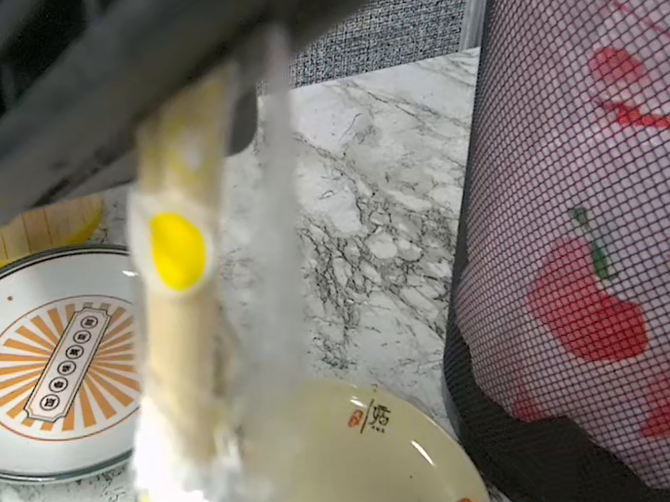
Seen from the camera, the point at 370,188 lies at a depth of sixty-three centimetres.
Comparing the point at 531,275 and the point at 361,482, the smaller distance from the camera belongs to the point at 531,275.
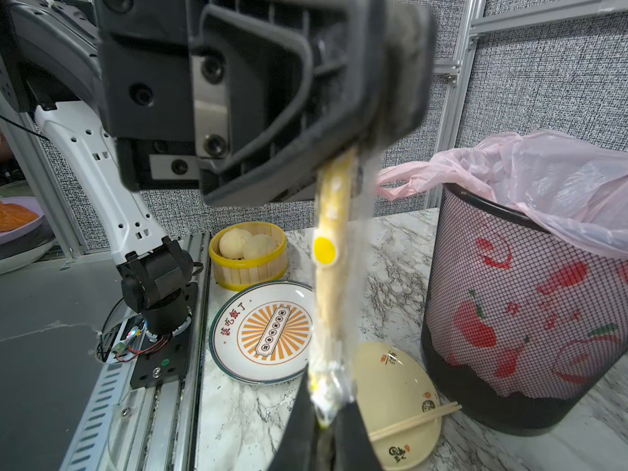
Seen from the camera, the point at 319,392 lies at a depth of seven centimetres.
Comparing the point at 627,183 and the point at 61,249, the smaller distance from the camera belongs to the point at 627,183.
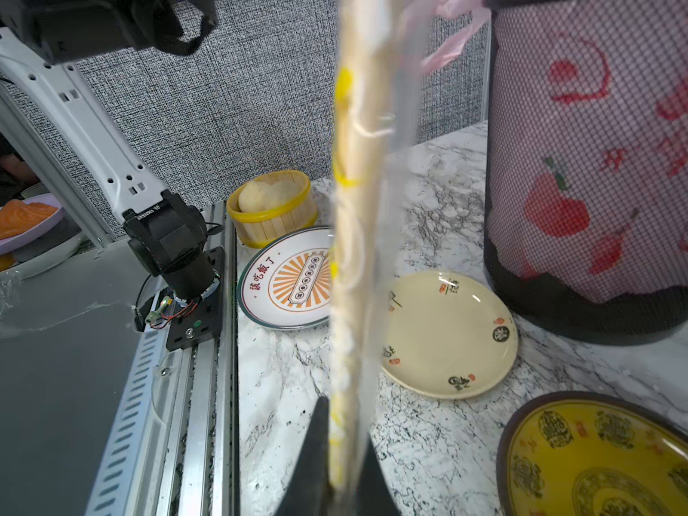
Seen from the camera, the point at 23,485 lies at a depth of twenty-nine centimetres.
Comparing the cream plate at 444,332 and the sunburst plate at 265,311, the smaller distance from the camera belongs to the cream plate.
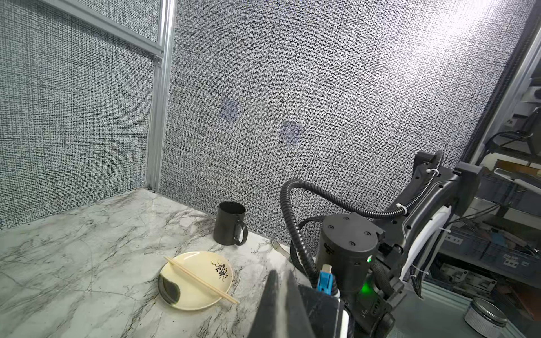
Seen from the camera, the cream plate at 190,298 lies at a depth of thirty-seven centimetres.
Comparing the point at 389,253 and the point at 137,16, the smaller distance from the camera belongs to the point at 389,253.
